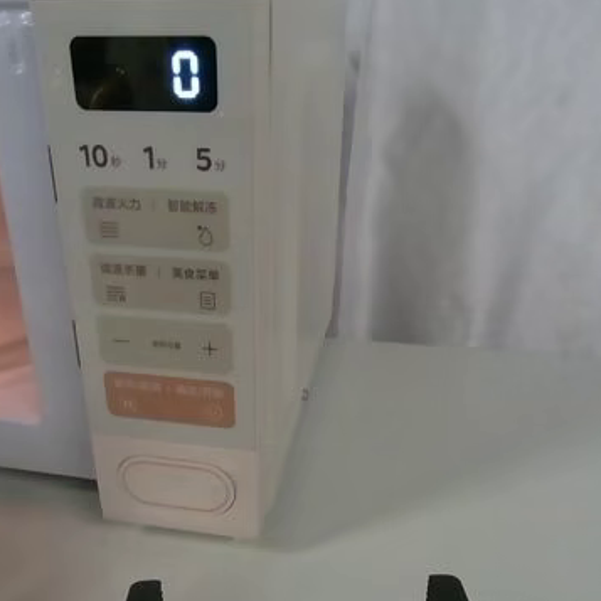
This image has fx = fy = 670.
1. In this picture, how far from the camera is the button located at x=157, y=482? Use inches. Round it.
Around 12 in.
